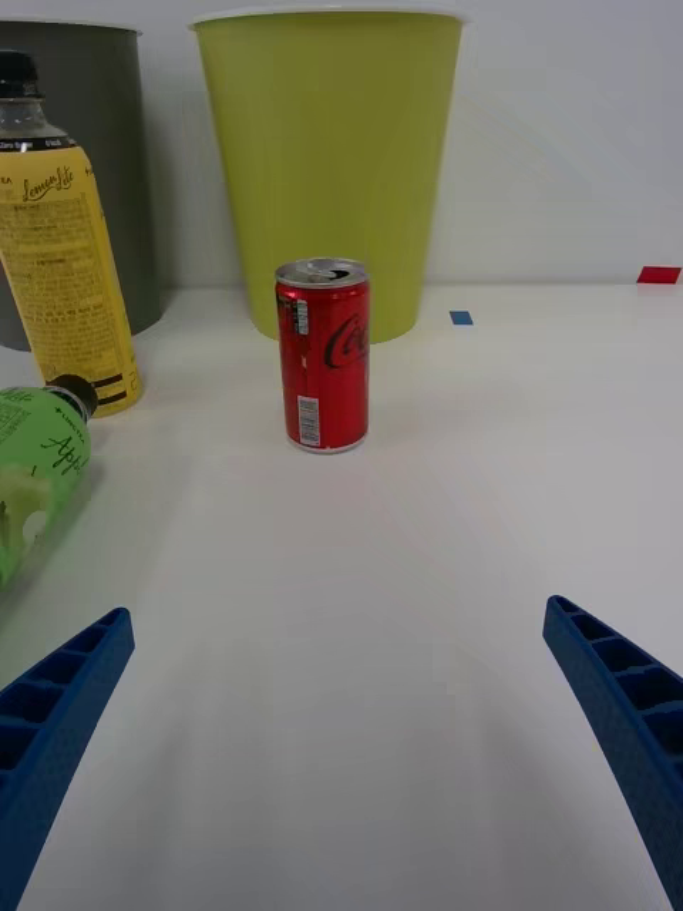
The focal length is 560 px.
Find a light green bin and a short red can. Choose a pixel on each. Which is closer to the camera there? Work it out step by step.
Light green bin: at (333, 157), depth ≈ 38.6 cm
Short red can: at (325, 357), depth ≈ 30.3 cm
Compare the depths: 30.3 < 38.6
Closer to the camera: short red can
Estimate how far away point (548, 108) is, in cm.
52.1
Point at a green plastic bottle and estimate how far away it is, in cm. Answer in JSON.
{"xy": [32, 464], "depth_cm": 25.4}
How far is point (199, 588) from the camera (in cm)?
25.5
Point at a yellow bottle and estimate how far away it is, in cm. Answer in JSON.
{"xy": [66, 256], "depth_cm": 32.6}
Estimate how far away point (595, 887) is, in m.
0.159
